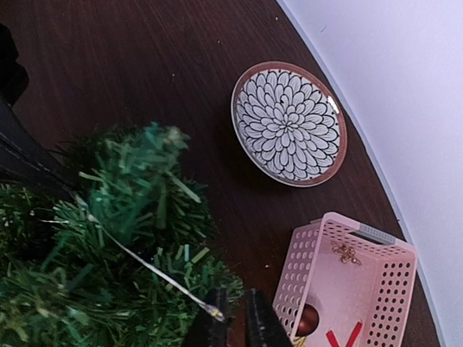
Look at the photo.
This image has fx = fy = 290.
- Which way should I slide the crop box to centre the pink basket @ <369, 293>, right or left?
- Right
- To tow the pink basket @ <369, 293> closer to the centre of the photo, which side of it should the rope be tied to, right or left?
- Left
